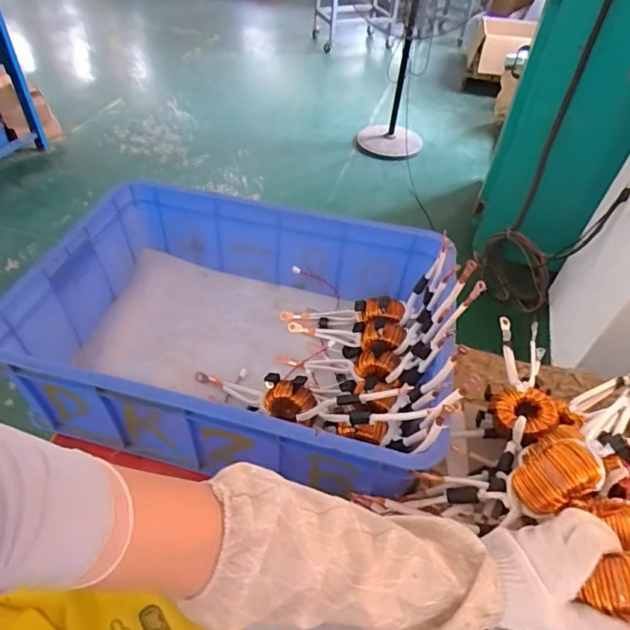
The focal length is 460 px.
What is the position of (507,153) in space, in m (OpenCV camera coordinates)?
(0.721, -0.610, 1.735)

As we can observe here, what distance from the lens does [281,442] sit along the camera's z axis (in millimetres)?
531

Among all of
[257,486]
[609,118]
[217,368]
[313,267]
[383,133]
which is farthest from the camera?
[383,133]

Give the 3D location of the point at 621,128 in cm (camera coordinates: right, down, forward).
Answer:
(93.0, -57.1, 141.4)

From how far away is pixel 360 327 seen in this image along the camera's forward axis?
0.77 m

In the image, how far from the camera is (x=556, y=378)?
740 mm

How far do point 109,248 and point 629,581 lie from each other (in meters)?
0.81

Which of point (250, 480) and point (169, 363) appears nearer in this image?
point (250, 480)

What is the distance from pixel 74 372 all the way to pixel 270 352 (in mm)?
342

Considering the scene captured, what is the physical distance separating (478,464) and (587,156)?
128.2cm

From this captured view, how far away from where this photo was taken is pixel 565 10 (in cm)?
132.9

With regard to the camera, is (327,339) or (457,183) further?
(457,183)

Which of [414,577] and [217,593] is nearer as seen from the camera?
[217,593]

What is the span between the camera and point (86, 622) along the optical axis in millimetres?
435

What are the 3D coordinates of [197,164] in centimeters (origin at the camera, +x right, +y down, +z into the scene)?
(-69.6, -88.8, 263.8)

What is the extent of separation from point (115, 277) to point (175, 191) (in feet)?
0.64

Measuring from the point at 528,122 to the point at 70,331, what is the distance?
162.4cm

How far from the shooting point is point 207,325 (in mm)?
842

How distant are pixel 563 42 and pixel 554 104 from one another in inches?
6.92

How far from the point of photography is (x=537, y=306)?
172.8cm

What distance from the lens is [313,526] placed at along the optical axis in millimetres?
363

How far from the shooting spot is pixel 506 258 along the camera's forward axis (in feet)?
5.63

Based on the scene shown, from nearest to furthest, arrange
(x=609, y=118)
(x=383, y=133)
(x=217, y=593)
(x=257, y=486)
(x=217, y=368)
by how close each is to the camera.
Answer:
(x=217, y=593) → (x=257, y=486) → (x=217, y=368) → (x=609, y=118) → (x=383, y=133)
